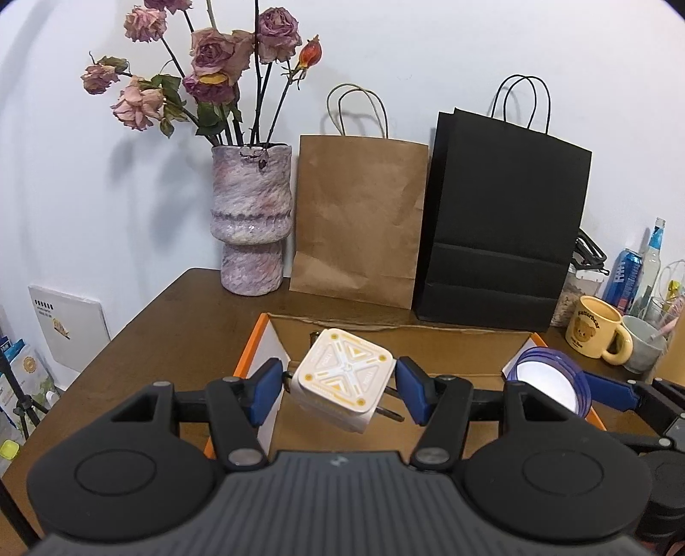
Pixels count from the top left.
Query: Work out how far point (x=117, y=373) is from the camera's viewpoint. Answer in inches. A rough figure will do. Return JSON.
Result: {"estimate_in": 12}
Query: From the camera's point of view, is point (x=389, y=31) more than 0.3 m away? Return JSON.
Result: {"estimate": true}
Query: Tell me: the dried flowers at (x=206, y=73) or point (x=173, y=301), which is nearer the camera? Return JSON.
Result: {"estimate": "dried flowers at (x=206, y=73)"}
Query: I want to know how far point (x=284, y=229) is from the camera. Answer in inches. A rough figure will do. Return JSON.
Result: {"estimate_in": 19}
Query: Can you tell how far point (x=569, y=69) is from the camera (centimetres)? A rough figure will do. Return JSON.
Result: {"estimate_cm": 39}
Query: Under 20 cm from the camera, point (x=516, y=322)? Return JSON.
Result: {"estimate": false}
